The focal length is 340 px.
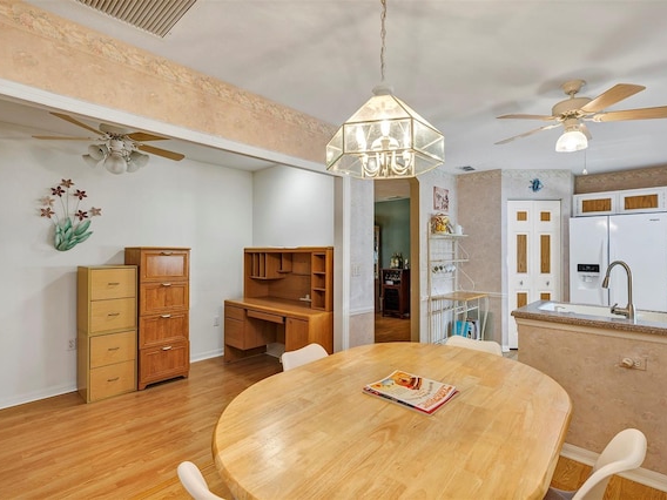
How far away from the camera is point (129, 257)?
3.71 meters

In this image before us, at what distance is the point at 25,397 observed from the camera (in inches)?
127

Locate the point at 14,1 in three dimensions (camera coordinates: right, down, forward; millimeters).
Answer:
(-1483, -1156, 1600)

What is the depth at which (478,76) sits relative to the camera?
2.22 m

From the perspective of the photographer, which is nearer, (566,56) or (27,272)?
(566,56)

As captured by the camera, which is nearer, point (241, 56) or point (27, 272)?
point (241, 56)

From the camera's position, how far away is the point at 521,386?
152 cm

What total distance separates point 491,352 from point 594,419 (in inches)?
33.3

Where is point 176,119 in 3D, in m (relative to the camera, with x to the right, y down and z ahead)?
(-0.98, -0.82, 2.13)

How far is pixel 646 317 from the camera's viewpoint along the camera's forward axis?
7.71 feet

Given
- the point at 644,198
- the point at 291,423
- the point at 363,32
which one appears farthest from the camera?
the point at 644,198

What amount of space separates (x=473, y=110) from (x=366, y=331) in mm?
2304

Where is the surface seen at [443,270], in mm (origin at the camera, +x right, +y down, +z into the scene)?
(1563, 294, 4728)

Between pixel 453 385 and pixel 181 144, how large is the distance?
360cm

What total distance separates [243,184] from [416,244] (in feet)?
8.55

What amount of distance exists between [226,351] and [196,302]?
750 mm

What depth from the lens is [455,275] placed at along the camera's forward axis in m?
5.04

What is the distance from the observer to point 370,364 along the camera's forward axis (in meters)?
1.86

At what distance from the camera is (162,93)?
6.81 feet

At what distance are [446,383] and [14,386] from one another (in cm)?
389

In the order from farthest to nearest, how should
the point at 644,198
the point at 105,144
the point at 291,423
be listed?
the point at 644,198 > the point at 105,144 > the point at 291,423

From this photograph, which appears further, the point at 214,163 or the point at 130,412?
the point at 214,163

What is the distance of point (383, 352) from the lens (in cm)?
207
